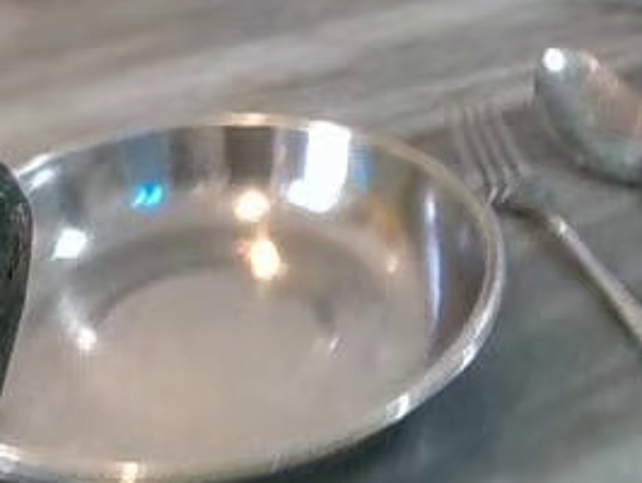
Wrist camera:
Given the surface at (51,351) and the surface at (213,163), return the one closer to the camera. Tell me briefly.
The surface at (51,351), I think.
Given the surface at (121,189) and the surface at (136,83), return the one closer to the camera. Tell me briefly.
The surface at (121,189), I think.
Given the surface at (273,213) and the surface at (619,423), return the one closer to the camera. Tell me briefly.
The surface at (619,423), I think.
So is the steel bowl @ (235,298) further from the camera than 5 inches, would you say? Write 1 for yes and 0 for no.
1
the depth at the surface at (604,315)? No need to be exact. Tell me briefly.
11 inches or so.
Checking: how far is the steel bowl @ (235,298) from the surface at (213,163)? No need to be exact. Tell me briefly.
Close to 2 inches.
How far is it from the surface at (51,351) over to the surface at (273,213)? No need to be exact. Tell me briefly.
About 3 inches.
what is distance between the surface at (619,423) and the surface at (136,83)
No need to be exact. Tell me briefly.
Looks like 11 inches.
